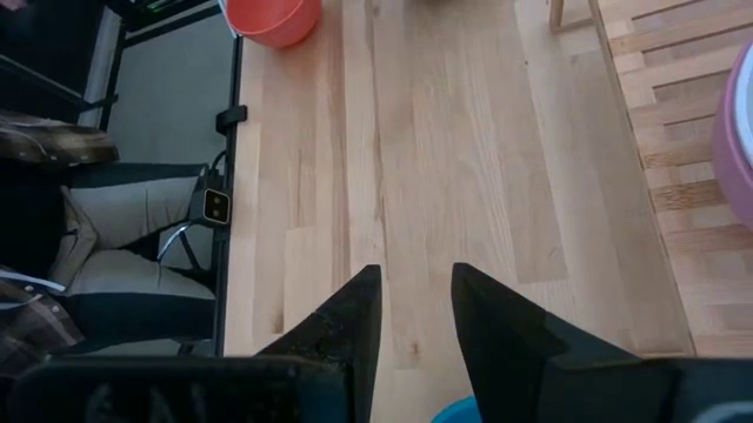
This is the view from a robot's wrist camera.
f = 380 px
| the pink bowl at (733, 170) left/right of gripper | Right. |
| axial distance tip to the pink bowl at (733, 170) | 6.4 centimetres. |
